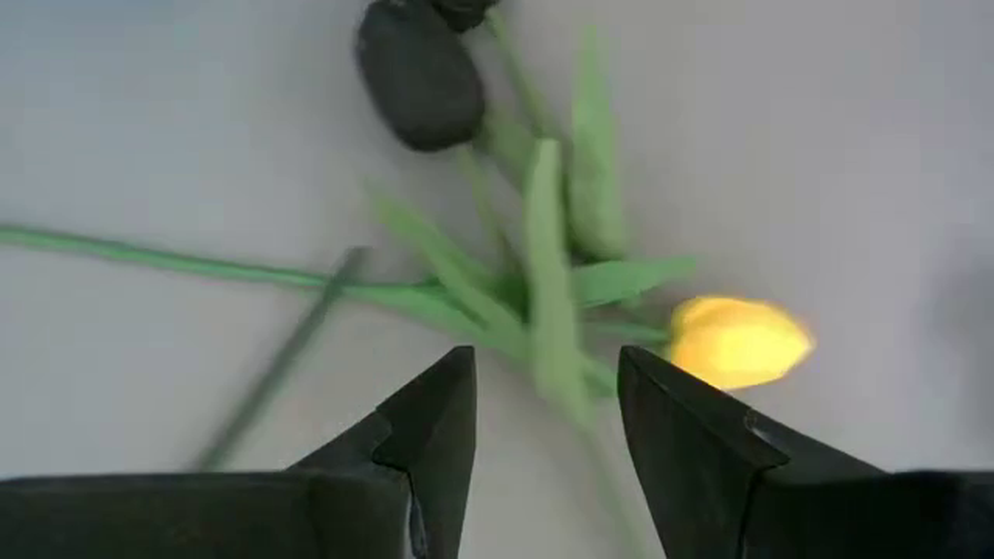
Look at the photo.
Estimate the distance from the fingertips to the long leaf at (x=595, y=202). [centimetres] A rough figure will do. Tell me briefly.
approx 8 centimeters
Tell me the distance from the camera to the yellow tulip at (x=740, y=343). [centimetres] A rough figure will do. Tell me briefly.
Looks like 17 centimeters.
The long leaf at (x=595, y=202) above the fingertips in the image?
Yes.
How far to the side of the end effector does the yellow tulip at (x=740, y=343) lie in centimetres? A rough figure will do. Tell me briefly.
7 centimeters right.
